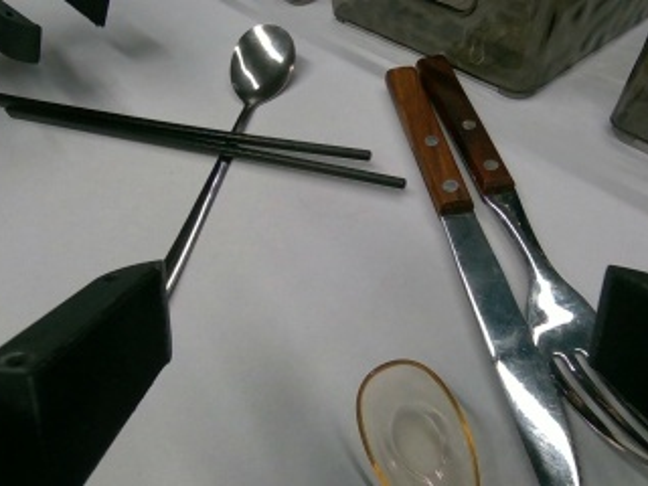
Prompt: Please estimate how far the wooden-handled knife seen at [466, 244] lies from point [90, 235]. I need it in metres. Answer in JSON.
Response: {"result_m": 0.152}

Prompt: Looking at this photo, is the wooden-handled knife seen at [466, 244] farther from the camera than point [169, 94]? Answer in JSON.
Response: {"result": false}

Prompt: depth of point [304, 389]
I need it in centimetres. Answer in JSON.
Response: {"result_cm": 13.2}

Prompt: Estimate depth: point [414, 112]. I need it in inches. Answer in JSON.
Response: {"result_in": 7.7}

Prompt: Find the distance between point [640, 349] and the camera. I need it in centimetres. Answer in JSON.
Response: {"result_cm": 7.5}

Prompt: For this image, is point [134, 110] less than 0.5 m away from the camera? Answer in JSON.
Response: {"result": true}

